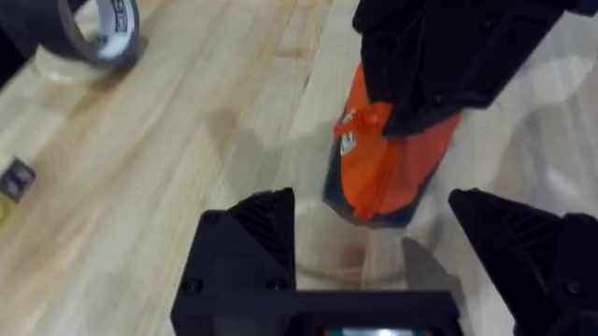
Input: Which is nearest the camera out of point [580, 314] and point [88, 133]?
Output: Looks like point [580, 314].
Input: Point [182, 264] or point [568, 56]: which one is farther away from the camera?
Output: Farther: point [568, 56]
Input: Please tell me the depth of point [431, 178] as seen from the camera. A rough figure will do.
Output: Somewhere near 0.31 m.
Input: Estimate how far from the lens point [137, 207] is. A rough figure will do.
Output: The depth is 0.30 m.
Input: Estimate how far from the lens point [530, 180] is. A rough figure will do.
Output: About 0.32 m from the camera.
